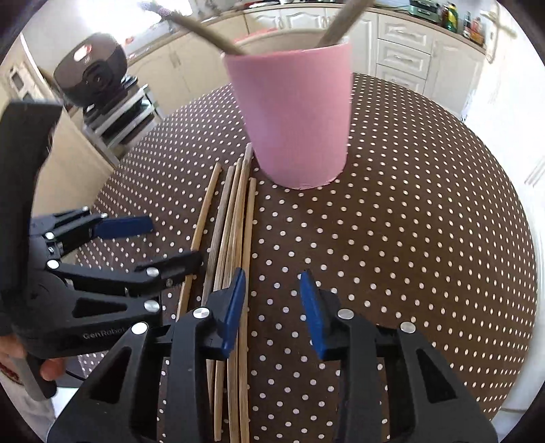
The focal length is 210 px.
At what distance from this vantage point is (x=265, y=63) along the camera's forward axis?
0.254 feet

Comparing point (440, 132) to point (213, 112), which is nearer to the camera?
point (440, 132)

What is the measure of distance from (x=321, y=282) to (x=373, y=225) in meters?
0.056

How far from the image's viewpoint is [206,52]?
3.922ft

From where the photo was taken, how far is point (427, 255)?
4.72 inches

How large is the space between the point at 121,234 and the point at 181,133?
162 mm

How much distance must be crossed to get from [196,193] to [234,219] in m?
0.056

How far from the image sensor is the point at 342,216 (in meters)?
0.145

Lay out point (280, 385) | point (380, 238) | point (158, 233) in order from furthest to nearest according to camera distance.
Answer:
point (158, 233), point (380, 238), point (280, 385)

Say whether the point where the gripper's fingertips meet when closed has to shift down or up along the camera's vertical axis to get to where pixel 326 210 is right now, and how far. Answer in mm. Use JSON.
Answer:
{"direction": "up", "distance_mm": 45}

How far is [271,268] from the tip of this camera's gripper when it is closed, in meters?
0.010

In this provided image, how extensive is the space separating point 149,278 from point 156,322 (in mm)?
27

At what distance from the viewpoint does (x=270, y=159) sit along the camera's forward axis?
146mm

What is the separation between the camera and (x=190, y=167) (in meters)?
0.200

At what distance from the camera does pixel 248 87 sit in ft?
0.317

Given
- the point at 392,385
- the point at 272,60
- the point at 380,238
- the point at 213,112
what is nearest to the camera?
the point at 392,385

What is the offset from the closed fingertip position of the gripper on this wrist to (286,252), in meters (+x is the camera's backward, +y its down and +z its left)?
(-0.010, -0.017, -0.009)

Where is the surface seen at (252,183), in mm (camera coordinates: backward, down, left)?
(-169, -32, 15)

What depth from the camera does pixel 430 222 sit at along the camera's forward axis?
0.130 m

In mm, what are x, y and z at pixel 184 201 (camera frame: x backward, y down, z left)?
(-179, -19, 78)

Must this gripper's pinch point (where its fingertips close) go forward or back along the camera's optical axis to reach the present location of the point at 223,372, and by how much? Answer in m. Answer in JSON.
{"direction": "back", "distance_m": 0.024}

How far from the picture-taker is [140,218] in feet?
0.502

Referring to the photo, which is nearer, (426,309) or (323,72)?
(323,72)

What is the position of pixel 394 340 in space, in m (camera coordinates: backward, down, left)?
(-0.060, 0.044, -0.046)

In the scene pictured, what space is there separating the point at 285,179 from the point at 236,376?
0.463 ft

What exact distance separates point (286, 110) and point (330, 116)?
0.026 metres

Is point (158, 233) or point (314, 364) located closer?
point (314, 364)
